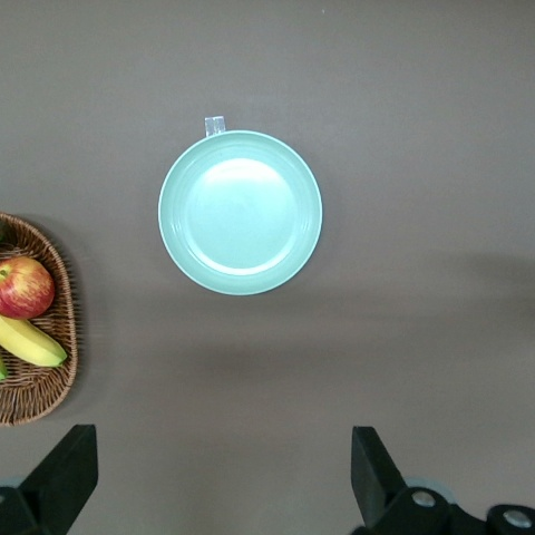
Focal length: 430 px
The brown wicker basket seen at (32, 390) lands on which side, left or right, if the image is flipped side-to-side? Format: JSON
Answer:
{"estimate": "right"}
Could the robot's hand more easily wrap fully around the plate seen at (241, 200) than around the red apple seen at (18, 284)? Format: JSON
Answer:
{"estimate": "no"}
